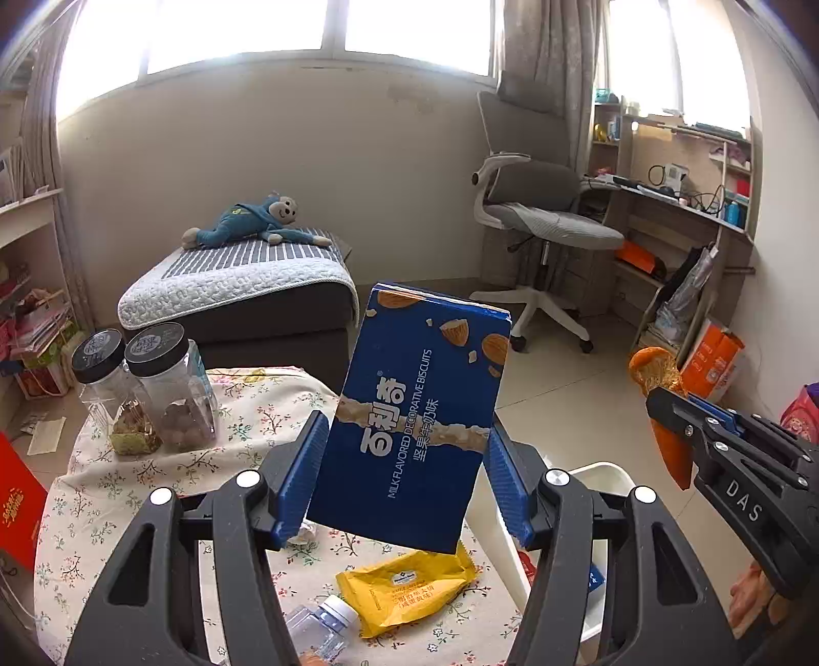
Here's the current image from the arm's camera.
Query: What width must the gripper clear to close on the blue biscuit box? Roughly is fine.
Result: 5cm
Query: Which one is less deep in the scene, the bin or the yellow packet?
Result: the yellow packet
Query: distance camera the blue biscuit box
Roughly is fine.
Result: 10cm
